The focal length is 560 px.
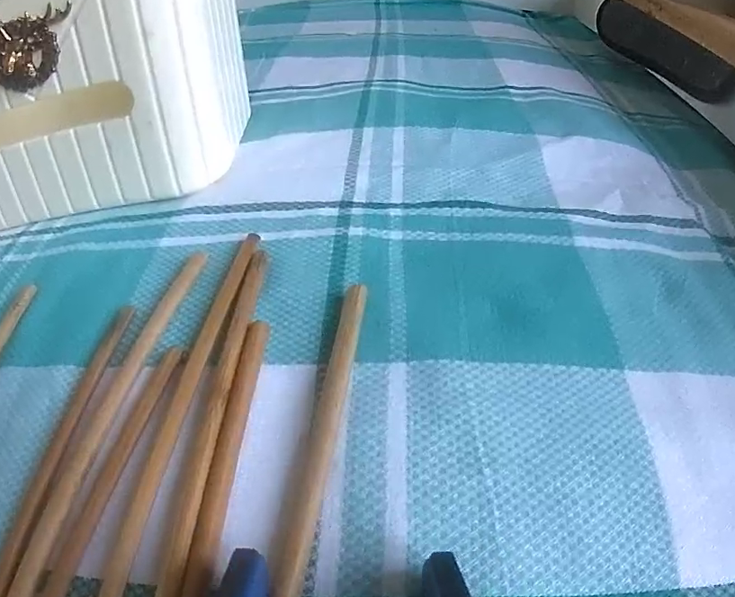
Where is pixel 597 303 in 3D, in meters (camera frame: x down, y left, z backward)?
(-0.001, -0.086, -0.195)

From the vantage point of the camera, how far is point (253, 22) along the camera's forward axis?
586 mm

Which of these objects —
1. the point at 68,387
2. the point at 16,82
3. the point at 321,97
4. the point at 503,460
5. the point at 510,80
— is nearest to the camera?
the point at 503,460

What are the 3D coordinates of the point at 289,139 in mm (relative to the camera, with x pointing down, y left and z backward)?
(-92, 43, -305)

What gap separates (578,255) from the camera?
0.218 metres

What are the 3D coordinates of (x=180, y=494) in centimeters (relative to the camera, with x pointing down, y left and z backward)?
(5.1, 5.1, -13.6)

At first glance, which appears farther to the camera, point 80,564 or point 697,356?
point 697,356

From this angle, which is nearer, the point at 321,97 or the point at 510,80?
the point at 321,97

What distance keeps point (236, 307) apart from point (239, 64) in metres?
0.184

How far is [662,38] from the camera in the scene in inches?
15.27

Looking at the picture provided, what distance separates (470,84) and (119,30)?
0.249 meters

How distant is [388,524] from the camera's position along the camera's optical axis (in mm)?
130

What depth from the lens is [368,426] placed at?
15.4cm

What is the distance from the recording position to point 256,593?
9.6 cm

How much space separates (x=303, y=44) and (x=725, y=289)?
415 mm

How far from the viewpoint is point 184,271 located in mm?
210

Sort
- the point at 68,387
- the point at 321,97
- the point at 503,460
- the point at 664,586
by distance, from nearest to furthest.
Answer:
the point at 664,586, the point at 503,460, the point at 68,387, the point at 321,97

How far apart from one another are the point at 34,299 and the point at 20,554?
0.122 m

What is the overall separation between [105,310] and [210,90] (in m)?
0.122

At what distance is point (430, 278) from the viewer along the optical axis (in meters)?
0.206

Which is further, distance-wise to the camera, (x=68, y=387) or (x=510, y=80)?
(x=510, y=80)

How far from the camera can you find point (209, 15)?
23.6cm

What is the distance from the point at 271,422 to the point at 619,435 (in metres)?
0.104
